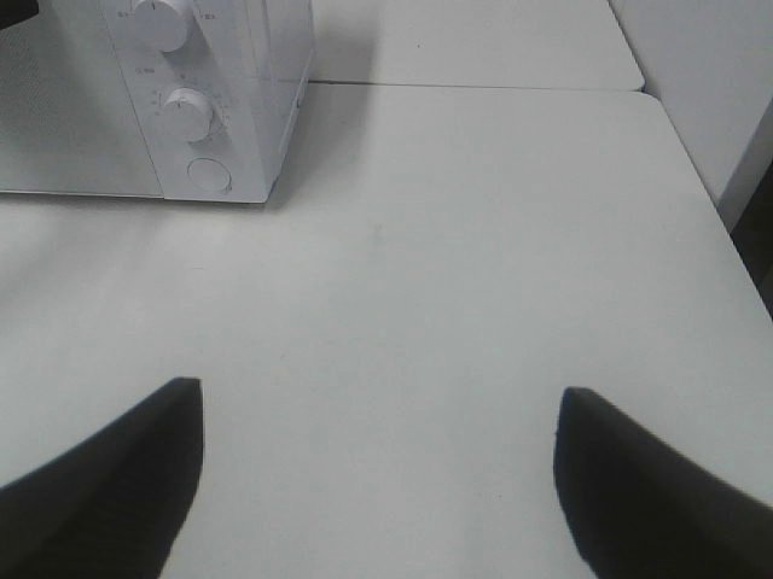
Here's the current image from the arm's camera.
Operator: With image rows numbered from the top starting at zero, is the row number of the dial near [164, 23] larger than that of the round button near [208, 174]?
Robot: no
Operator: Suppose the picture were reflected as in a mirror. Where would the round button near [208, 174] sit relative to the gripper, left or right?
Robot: right
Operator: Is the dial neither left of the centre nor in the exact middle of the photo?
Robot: no
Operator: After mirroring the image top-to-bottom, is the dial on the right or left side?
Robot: left
